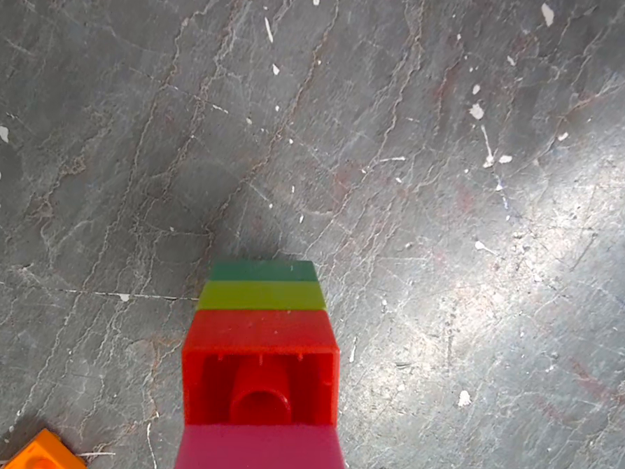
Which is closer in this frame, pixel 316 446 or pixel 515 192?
pixel 316 446

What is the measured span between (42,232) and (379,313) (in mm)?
144

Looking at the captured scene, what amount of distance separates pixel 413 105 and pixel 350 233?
50 millimetres

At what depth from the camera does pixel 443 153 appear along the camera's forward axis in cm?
18.4

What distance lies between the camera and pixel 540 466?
0.713 ft

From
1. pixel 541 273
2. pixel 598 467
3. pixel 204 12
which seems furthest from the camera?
pixel 598 467

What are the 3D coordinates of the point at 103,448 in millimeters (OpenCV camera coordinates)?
(-100, 95, 210)

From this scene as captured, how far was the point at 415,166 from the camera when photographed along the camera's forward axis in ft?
0.606

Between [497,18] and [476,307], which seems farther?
[476,307]

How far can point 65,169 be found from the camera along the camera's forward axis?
18.0 cm

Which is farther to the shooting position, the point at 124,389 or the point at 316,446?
the point at 124,389

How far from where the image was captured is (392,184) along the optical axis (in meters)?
0.186

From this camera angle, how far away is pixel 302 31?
0.172 meters

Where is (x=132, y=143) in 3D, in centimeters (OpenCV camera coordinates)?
(-7.1, -3.3, 17.8)

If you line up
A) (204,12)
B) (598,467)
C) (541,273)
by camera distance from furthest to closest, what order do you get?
1. (598,467)
2. (541,273)
3. (204,12)

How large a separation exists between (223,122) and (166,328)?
0.280ft

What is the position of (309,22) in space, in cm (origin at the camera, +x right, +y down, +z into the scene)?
(-0.2, -7.0, 17.2)

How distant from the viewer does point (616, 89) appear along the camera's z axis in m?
0.181

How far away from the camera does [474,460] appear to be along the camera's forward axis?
0.708 feet

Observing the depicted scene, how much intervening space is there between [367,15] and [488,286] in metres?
0.108

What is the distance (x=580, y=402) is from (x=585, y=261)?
59 mm

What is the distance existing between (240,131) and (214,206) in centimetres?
2.9

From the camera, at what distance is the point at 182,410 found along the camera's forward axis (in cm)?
20.7
